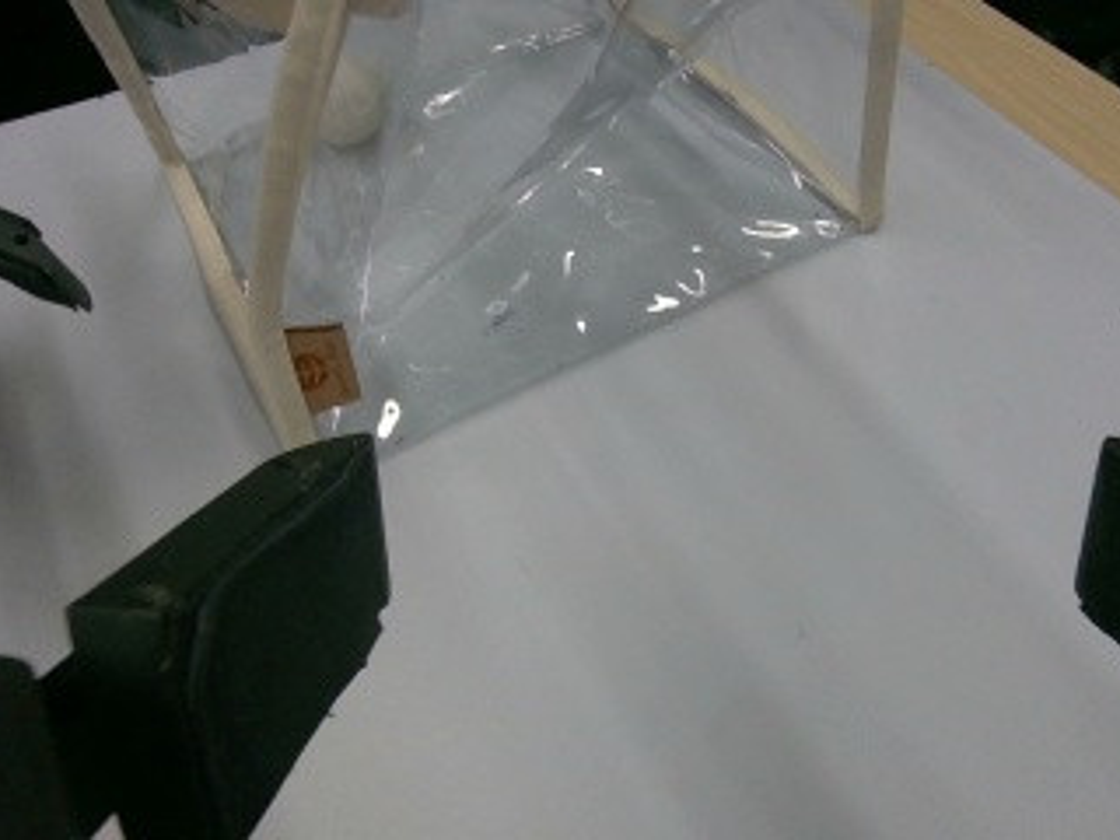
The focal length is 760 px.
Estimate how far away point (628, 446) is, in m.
0.269
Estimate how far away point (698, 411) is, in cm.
27.6
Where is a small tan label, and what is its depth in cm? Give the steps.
Position in the image: (316, 341)
Edge pixels: (295, 373), (353, 357)
Size in the image = √((353 − 295)² + (373 − 357)²) = 60 px
True size ≈ 1.8 cm
Depth = focal length × true size ÷ size in the image = 760 × 1.8 ÷ 60 = 22.8 cm
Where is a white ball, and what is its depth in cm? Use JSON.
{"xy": [355, 110], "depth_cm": 37.7}
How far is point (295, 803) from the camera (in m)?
0.208
